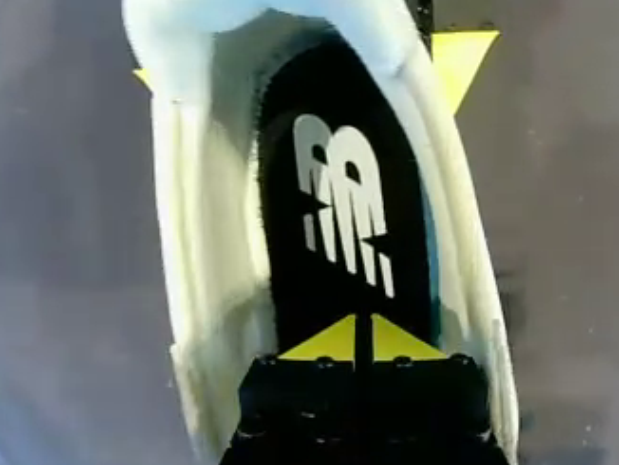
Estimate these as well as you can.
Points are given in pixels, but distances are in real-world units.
Between pixel x=40, y=317 and pixel x=502, y=183, how far is it? Use a full sentence.
Going straight from pixel x=502, y=183 to pixel x=40, y=317 covers 265 millimeters.
Pixel x=295, y=130 or pixel x=40, y=317: which one is nearer the camera? Use a full sentence.
Measured from the camera, the closer of pixel x=295, y=130 and pixel x=40, y=317 is pixel x=295, y=130.
How far away from the viewer does pixel x=149, y=422 sit? Use a full sentence.
Looking through the camera, pixel x=149, y=422 is about 203 millimeters away.
Tell me: pixel x=321, y=217 or pixel x=532, y=291, which is nearer the camera? Use a full sentence.
From the camera's viewpoint, the closer of pixel x=321, y=217 and pixel x=532, y=291 is pixel x=321, y=217.
Judging from the image, how far is pixel x=532, y=291 from pixel x=321, y=217? Use a full sentence.
The segment joining pixel x=532, y=291 and pixel x=321, y=217 has a length of 106 millimeters.
